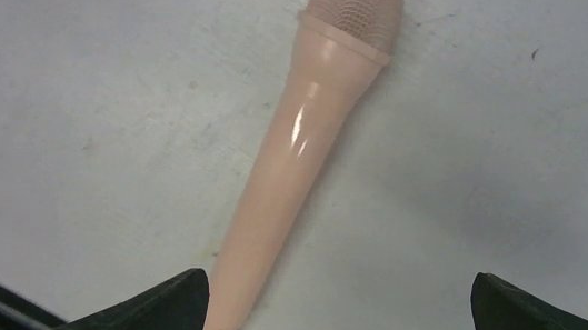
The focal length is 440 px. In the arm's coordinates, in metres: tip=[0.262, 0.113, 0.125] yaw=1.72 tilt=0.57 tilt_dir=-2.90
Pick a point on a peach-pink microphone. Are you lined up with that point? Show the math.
Peach-pink microphone: at (348, 23)
Spot straight below the gripper: (354, 195)
Error right in the picture ≈ -0.002 m
Error up in the picture ≈ 0.090 m
Picture right, in the arm's axes = (cos(yaw), sin(yaw)) = (cos(1.72), sin(1.72)) = (-0.149, 0.989)
Picture up, in the arm's axes = (-sin(yaw), cos(yaw)) = (-0.989, -0.149)
Move = error right × picture right + error up × picture up = -0.002 × (-0.149, 0.989) + 0.090 × (-0.989, -0.149) = (-0.089, -0.015) m
Goal = tip + move = (0.262, 0.113) + (-0.089, -0.015) = (0.173, 0.098) m
Distance to move = √((-0.089)² + (-0.015)²) = 0.090 m
Lined up (within 0.02 m)? 0.090 ≥ 0.02, so no
